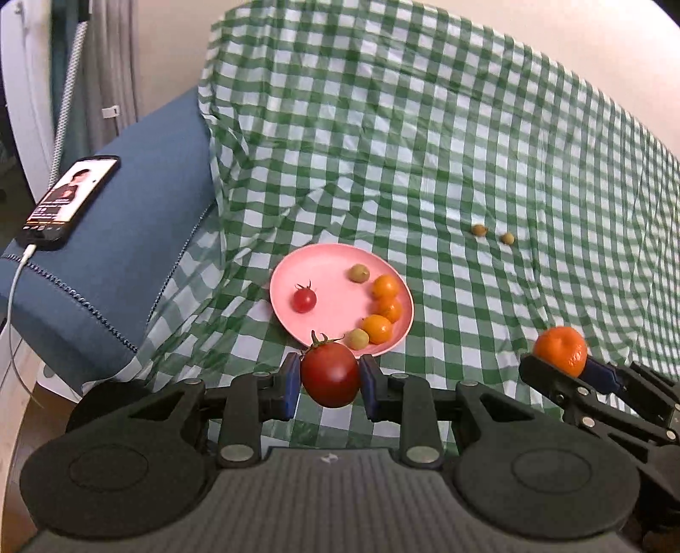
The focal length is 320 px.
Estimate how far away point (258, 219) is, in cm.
52.2
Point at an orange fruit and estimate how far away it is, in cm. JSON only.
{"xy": [560, 346], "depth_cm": 14.9}
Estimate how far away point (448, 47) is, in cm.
53.7
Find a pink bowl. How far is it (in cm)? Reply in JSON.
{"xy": [343, 302], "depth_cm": 44.0}
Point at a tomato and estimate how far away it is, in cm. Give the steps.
Pixel: (303, 300)
Opposite edges: (299, 284), (306, 312)
Size in pixels = sqrt((306 - 299)^2 + (312 - 284)^2) = 29 px
Actual size ≈ 3.7 cm
Distance = focal length * actual size / size in pixels = 320 * 3.7 / 29 = 40.8 cm
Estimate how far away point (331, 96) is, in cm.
59.6
